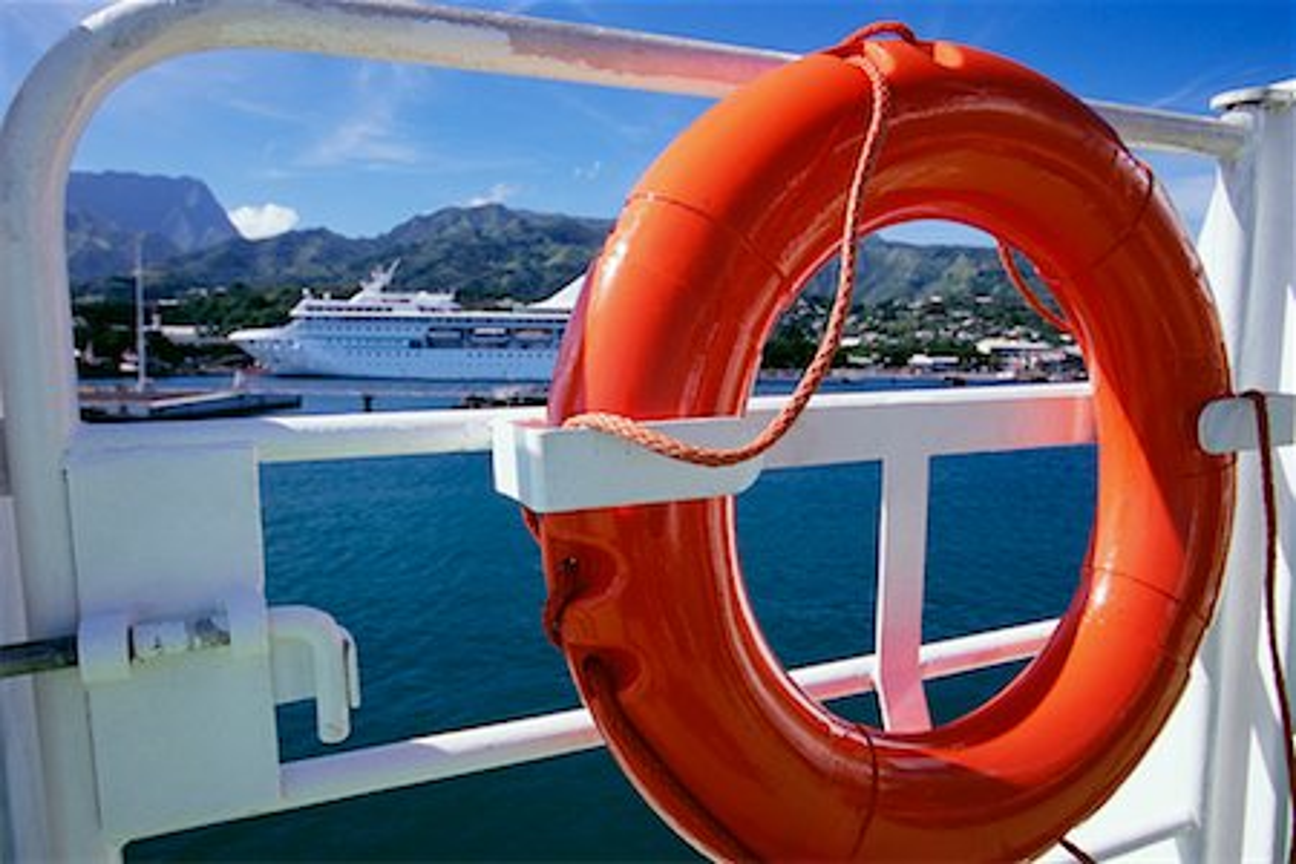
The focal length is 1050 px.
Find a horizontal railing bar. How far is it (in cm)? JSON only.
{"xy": [807, 444], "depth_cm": 108.8}
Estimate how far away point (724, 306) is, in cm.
87.9
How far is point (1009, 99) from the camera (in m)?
0.991
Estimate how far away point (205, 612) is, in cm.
88.0
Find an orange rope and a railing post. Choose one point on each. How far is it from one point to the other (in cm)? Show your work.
Orange rope: at (833, 321), depth ≈ 84.5 cm
Railing post: at (902, 591), depth ≈ 117.4 cm
Offset in the image plane ≈ 30.0 cm
Depth offset = 117.4 - 84.5 = 32.9 cm
Total distance = sqrt(offset in the image plane^2 + depth offset^2) = sqrt(30.0^2 + 32.9^2) = 44.5 cm
